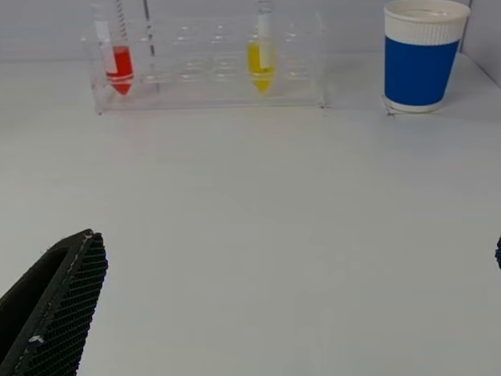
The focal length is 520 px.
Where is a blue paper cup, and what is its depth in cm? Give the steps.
Pixel: (426, 21)
Opposite edges: (385, 55), (455, 56)
Apparent span = √((455 − 385)² + (56 − 55)²) = 70 px
Physical span ≈ 6.3 cm
Depth = focal length × physical span / apparent span = 520 × 6.3 / 70 = 46.8 cm
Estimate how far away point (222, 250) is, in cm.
34.8
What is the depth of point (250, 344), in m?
0.283
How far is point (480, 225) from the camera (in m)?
0.365
